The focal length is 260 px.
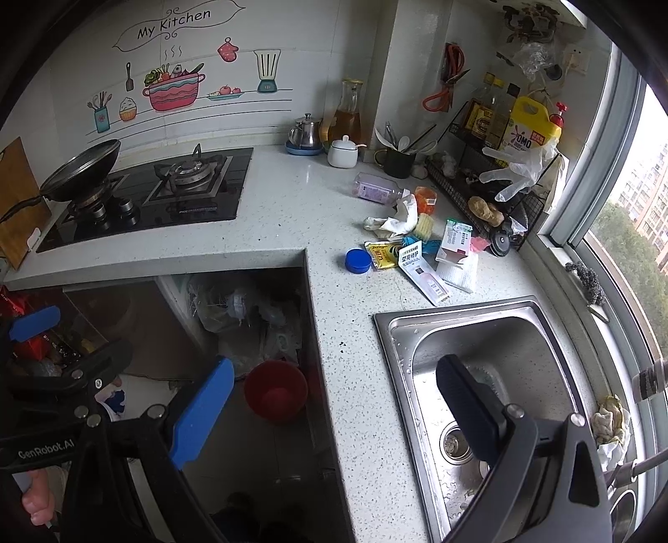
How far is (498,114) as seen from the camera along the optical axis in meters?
0.444

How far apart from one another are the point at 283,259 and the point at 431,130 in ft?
1.991

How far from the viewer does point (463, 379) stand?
0.087 meters

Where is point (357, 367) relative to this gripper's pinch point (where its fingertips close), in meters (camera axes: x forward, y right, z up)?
(0.183, 0.026, -0.068)

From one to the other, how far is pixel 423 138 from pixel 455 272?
48.1 cm

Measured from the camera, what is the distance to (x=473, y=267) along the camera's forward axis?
449mm

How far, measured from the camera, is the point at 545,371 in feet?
1.221

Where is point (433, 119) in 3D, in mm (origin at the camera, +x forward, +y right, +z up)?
(614, 297, 502)

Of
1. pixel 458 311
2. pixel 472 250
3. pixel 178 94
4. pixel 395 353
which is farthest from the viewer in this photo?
pixel 178 94

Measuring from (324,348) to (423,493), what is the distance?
226mm

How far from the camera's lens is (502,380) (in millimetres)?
489

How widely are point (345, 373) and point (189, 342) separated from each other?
0.602m

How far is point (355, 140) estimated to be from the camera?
2.358 ft

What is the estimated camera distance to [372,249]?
456 mm

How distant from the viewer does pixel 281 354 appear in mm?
923

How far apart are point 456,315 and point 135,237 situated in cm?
64.4

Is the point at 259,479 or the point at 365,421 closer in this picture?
the point at 365,421

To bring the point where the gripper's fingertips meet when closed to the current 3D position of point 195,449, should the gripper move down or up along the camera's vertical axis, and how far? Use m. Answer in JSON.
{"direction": "down", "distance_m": 0.023}

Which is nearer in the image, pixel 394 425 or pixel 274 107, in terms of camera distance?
pixel 394 425

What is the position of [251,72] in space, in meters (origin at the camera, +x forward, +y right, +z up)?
(0.555, -0.261, 0.661)

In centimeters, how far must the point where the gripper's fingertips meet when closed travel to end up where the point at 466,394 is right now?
6.8

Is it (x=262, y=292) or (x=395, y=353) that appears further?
(x=262, y=292)

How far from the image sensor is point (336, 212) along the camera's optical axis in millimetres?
527

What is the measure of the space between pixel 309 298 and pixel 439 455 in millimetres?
411

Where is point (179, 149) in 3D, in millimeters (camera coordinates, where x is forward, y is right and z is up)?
(672, -541, 472)

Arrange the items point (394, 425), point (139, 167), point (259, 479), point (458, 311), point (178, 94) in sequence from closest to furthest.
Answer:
point (394, 425), point (458, 311), point (178, 94), point (139, 167), point (259, 479)

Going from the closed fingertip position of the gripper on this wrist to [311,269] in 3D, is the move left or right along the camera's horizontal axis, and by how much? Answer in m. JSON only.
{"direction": "left", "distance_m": 0.040}
